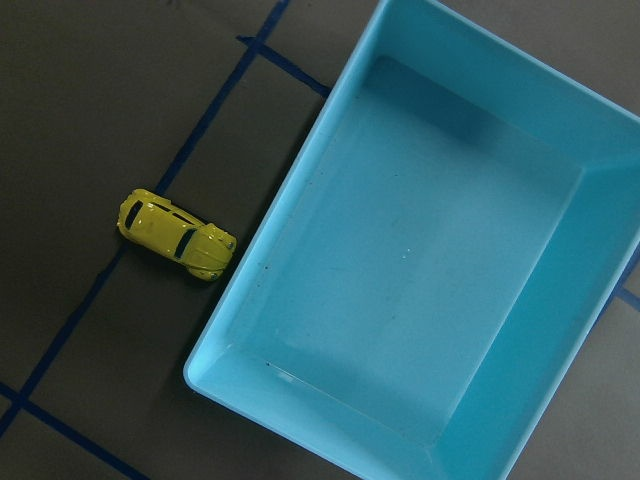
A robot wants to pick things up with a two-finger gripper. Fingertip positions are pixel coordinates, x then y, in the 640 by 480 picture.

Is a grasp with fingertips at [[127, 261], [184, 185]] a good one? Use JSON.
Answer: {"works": true}

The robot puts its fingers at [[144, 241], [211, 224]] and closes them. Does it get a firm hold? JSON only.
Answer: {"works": false, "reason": "too_narrow"}

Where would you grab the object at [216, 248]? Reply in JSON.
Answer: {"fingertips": [[161, 263], [194, 202]]}

